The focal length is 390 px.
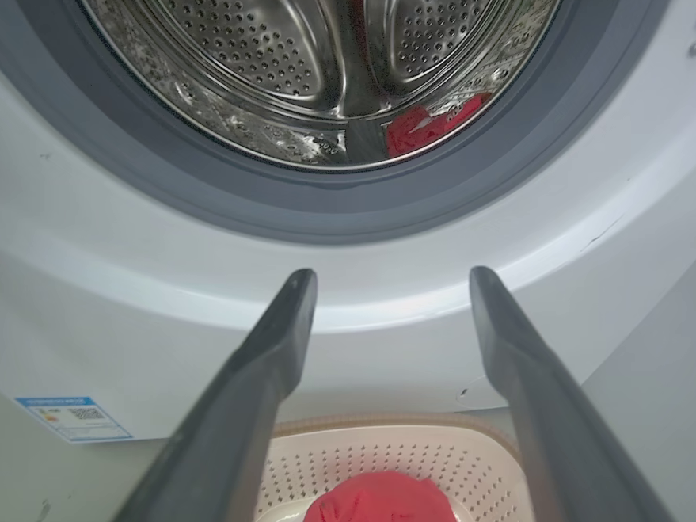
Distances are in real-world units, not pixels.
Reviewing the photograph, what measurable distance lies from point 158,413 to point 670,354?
2.340ft

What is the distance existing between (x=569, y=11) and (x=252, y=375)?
0.274 metres

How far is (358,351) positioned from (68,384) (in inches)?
10.14

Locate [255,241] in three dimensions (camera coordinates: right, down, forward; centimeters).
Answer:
(-6.5, -1.4, 28.8)

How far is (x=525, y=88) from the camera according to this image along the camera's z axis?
25.4 centimetres

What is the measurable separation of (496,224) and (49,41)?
0.281 metres

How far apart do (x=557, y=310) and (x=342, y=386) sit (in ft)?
0.728

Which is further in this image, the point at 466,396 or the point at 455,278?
the point at 466,396

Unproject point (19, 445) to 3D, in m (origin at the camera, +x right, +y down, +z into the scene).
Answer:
(-0.388, 0.219, 0.500)

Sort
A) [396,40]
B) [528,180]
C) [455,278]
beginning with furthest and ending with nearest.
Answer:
[396,40]
[455,278]
[528,180]

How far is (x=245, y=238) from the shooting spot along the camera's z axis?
0.285 meters

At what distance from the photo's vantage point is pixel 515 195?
26.6 centimetres

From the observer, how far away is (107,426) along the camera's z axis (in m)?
0.443

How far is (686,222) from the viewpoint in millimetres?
261

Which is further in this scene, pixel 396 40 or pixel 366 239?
pixel 396 40

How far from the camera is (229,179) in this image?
0.913 feet

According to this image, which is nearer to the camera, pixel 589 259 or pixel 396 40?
pixel 589 259

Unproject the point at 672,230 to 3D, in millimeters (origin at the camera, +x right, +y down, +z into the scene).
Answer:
(247, -24, 266)

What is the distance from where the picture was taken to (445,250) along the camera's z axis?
30.1cm

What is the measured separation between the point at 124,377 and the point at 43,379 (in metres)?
0.066

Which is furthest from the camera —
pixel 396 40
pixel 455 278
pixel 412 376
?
pixel 396 40

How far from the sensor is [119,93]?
259 millimetres

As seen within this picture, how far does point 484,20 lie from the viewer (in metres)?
0.522
